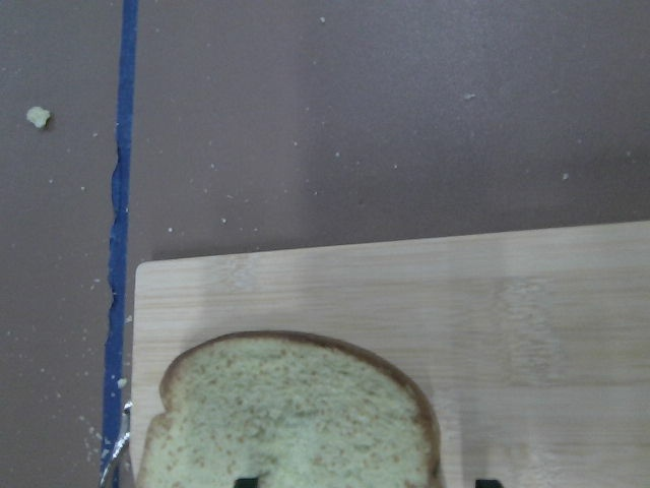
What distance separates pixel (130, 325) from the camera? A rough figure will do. 23cm
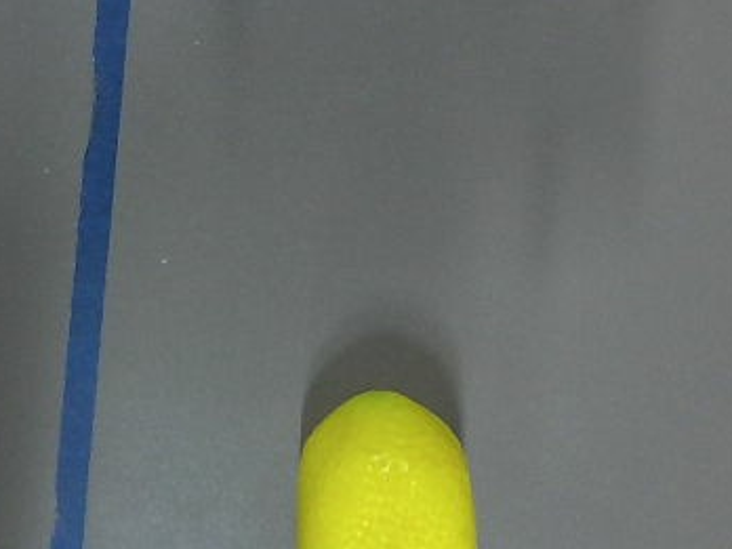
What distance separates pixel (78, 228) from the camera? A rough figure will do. 30cm
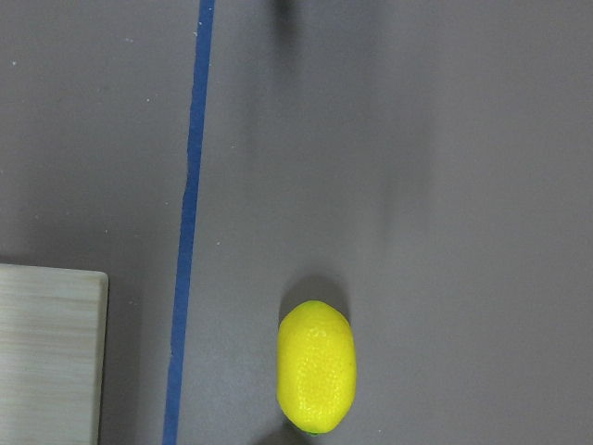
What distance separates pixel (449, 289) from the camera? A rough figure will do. 32cm
